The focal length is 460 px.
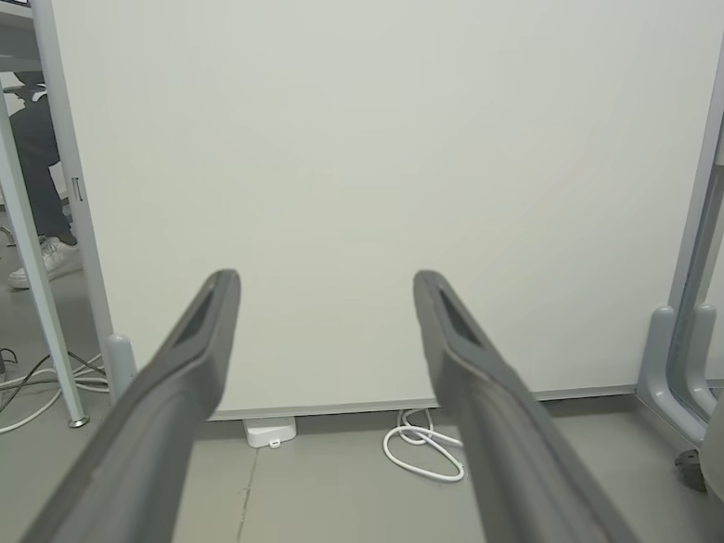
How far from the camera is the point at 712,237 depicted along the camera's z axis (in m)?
0.778

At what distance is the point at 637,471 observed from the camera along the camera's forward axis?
792 mm

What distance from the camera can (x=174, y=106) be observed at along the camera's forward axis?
2.042 ft

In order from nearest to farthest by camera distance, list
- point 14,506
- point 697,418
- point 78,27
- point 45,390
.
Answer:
1. point 78,27
2. point 14,506
3. point 697,418
4. point 45,390

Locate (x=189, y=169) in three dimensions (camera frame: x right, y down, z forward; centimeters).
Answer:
(-25.6, -15.3, 65.7)

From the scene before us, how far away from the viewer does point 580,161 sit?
708 mm

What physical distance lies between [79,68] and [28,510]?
0.692 meters

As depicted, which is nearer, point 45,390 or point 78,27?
point 78,27

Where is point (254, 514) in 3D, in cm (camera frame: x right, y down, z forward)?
(-16.7, 38.0, 71.0)

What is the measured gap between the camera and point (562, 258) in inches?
30.22

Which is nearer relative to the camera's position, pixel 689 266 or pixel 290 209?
pixel 290 209

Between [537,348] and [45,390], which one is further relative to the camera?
[45,390]

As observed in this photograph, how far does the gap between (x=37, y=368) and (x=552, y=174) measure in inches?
48.57

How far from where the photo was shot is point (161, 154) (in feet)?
2.116

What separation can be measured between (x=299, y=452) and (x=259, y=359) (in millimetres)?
192

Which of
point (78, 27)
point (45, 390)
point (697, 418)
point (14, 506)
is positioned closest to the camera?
point (78, 27)

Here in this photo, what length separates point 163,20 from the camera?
58.1cm

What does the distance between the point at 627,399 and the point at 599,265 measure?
1.183ft

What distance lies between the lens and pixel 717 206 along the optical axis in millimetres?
759

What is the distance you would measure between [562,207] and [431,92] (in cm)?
28.3

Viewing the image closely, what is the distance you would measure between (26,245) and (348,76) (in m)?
0.658

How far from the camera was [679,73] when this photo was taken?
67.1 cm

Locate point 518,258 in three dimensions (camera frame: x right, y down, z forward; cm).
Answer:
(25.9, -2.2, 76.0)
